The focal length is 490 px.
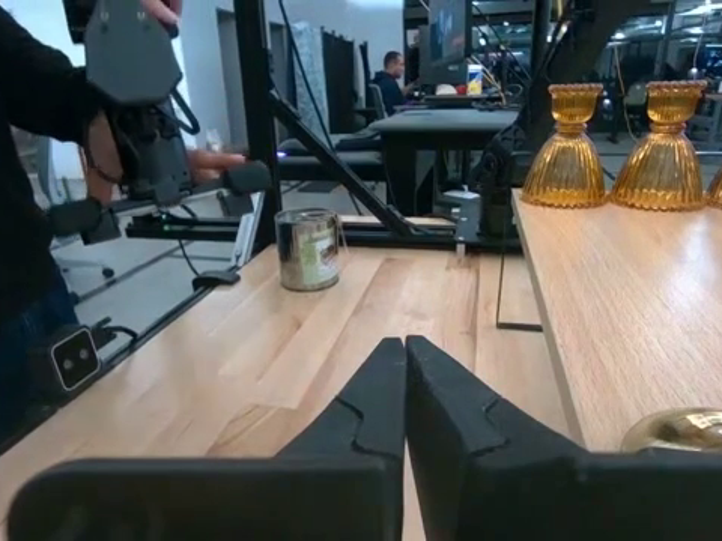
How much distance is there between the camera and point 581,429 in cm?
14.8

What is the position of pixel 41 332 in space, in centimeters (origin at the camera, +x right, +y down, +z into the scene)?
(-28.6, 5.6, 43.2)

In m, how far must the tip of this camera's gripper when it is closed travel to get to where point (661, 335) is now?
0.142

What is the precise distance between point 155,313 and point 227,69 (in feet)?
18.170

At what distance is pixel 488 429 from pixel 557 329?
15.5 cm

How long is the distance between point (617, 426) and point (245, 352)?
0.390 meters

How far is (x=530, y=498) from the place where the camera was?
1.80 inches

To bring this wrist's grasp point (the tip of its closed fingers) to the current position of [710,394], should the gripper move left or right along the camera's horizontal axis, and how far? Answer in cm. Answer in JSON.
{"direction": "right", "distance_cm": 10.6}

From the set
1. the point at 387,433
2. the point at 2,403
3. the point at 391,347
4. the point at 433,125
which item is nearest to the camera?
the point at 387,433

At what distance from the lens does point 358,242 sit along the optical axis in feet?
2.573

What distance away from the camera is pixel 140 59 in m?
0.362

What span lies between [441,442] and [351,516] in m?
0.041

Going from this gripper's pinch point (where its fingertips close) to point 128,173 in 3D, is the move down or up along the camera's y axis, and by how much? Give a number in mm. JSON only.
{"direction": "up", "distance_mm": 97}

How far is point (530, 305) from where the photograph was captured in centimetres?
55.1

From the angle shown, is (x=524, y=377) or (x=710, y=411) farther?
(x=524, y=377)

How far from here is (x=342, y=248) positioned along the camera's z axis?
2.536ft

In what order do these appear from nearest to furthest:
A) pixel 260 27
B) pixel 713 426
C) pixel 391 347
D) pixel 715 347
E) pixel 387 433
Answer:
pixel 387 433 → pixel 391 347 → pixel 713 426 → pixel 715 347 → pixel 260 27

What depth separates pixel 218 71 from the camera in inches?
213.20

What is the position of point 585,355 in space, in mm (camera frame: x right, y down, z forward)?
(86, 33, 186)

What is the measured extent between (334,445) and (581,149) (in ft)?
1.312

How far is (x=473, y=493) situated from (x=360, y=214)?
824mm

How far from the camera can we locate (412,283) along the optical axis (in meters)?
0.632

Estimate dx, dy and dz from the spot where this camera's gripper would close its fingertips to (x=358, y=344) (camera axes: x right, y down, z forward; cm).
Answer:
(-1.3, 5.6, 38.1)

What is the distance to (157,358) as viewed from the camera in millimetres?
478

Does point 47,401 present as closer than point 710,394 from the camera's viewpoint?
No

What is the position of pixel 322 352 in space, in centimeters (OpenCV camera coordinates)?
(-3.8, 8.1, 48.0)

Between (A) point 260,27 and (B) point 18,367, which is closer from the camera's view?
(B) point 18,367
